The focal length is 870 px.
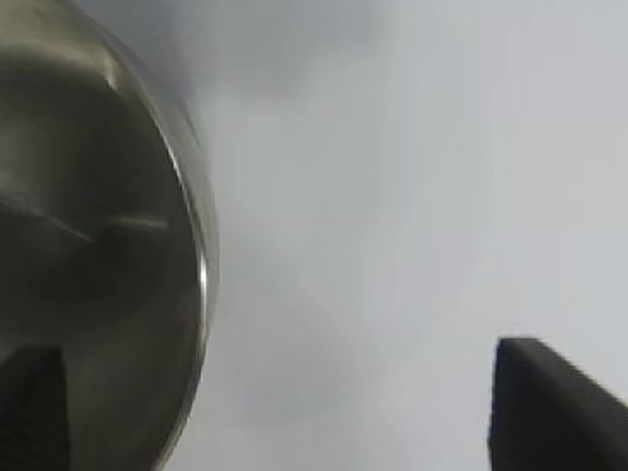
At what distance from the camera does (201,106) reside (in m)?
0.330

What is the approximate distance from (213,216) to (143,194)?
32 millimetres

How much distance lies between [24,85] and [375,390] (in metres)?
0.174

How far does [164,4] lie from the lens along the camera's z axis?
32.6cm

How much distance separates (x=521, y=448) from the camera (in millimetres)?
113

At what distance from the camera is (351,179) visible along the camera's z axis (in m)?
0.326

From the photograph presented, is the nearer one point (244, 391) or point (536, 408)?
point (536, 408)

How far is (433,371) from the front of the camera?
0.332 meters

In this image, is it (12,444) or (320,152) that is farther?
(320,152)

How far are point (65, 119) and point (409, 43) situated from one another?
13.1 cm

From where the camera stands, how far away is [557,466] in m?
0.102

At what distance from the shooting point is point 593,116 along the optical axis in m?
0.311

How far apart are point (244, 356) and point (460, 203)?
102 mm

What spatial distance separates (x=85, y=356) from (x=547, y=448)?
251 mm

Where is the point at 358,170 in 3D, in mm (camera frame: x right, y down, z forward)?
(16, -24, 325)

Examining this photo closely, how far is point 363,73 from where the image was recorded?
320 millimetres

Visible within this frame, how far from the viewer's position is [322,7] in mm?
319

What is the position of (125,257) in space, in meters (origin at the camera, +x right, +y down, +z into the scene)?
(-0.071, 0.008, 0.328)

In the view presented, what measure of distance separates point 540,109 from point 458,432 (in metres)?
0.122

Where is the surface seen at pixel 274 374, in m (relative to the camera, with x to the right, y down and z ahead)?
(-0.015, 0.054, 0.341)

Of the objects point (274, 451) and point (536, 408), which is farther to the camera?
point (274, 451)
